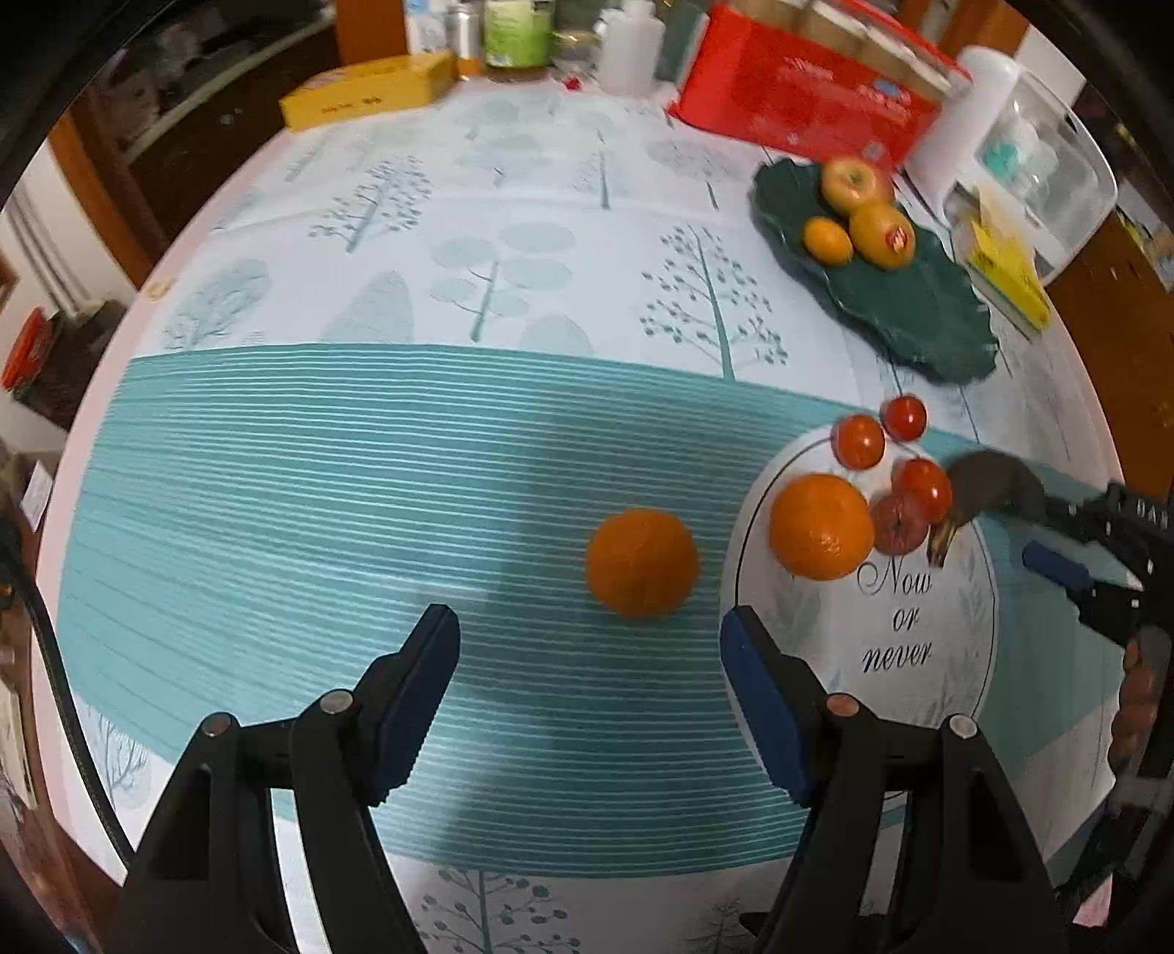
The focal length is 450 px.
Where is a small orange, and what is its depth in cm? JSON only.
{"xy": [642, 564], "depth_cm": 14.6}
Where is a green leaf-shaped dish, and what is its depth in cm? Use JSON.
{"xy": [923, 310], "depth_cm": 26.1}
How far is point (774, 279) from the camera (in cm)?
24.8
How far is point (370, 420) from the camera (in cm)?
18.8
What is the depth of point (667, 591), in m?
0.149
